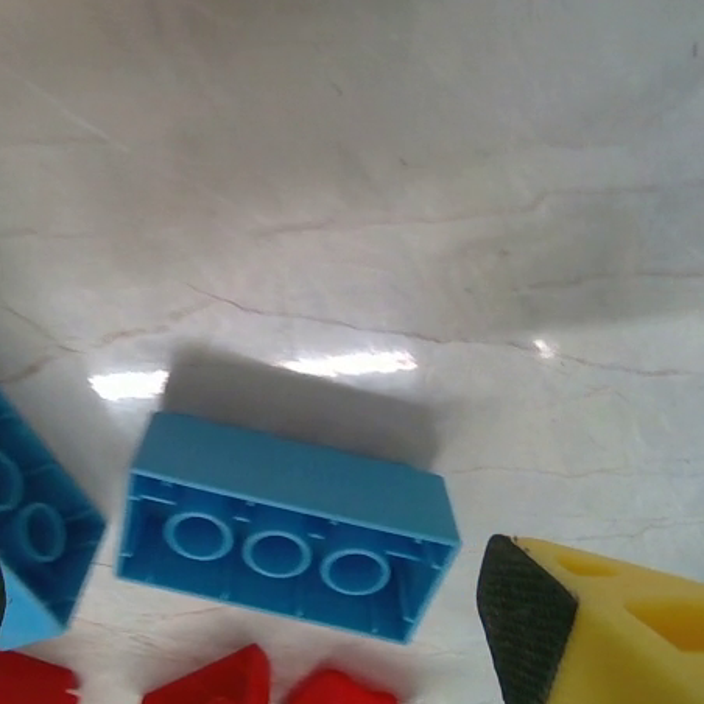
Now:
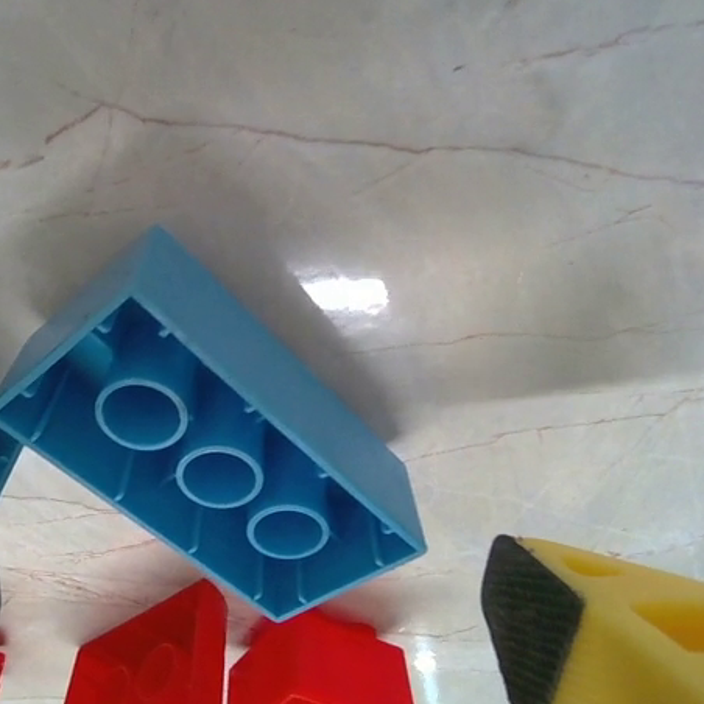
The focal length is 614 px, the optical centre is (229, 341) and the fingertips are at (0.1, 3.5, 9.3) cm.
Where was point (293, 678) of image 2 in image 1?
out of view
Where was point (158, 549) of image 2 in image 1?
[218, 615]
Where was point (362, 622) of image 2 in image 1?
[385, 691]
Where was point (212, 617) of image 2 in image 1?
[260, 677]
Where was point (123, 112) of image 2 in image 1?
[231, 304]
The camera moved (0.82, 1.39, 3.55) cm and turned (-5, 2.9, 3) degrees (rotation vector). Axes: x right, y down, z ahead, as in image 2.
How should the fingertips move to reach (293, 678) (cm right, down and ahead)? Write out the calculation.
Same point in image 1: out of view, so can't triangulate
Depth by eye ≈ 12.6 cm
Right of the camera = (x - centre x) × depth / focal length = (293 - 229) × 12.6 / 614 = 1.3 cm
Down from the camera = (y - centre y) × depth / focal length = (678 - 341) × 12.6 / 614 = 6.9 cm
Offset = (right, down, depth) - fingertips = (1.3, 6.9, 12.6) - (0.1, 3.5, 9.3) = (1.2, 3.4, 3.3) cm
Would the fingertips close on that exact spot? no
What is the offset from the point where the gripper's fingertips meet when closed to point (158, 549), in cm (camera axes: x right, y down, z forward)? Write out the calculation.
Same point in image 1: (218, 615)
Lens distortion: small
Without the rotation = (218, 615) rotated by (5, -2.9, -3) degrees = (200, 554)
Parallax in x = 200 - 158 = 42 px
Pixels from centre = 200 - 229 = -29 px
Depth = (focal length × move right - pixels from centre × move ahead) / parallax = (614 × 0.82 - (-29) × 3.55) / 42 = (503.48 - (-102.95)) / 42 = 606.43 / 42 = 14.4 cm
Right of the camera = (x - centre x) × depth / focal length = (158 - 229) × 14.4 / 614 = -1.7 cm
Down from the camera = (y - centre y) × depth / focal length = (549 - 341) × 14.4 / 614 = 4.9 cm
Offset = (right, down, depth) - fingertips = (-1.7, 4.9, 14.4) - (0.1, 3.5, 9.3) = (-1.8, 1.4, 5.1) cm
Would the fingertips close on that exact spot? no
